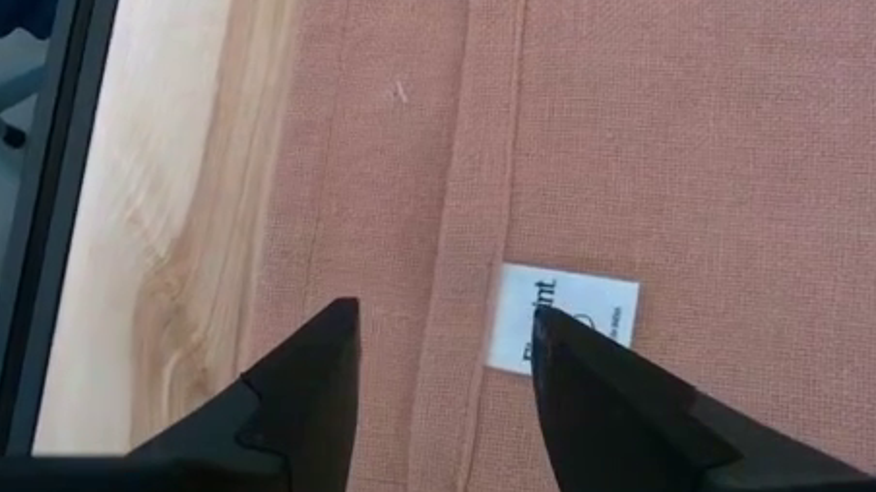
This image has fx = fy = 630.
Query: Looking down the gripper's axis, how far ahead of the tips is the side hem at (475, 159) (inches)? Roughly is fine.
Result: That'd be 2 in.
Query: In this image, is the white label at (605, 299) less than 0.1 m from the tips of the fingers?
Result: Yes.
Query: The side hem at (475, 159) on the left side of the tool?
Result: No.
